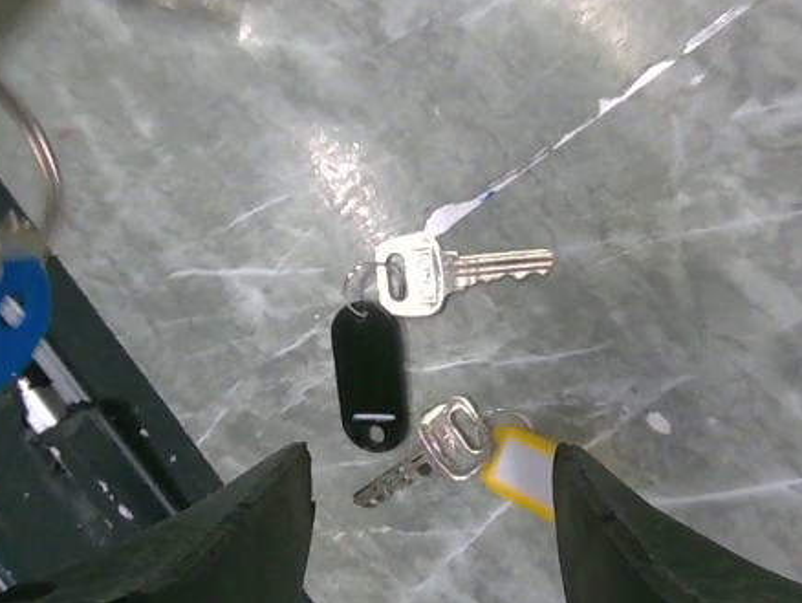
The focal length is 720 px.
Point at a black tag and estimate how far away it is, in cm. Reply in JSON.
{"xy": [365, 339], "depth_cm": 22.4}
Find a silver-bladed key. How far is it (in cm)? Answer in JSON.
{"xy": [418, 274], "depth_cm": 21.9}
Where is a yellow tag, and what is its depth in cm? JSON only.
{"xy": [520, 468], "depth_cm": 22.0}
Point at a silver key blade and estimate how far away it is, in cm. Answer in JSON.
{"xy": [467, 270], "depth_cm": 21.6}
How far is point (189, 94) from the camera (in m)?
0.22
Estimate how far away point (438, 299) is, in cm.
21.9
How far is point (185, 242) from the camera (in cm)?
23.0
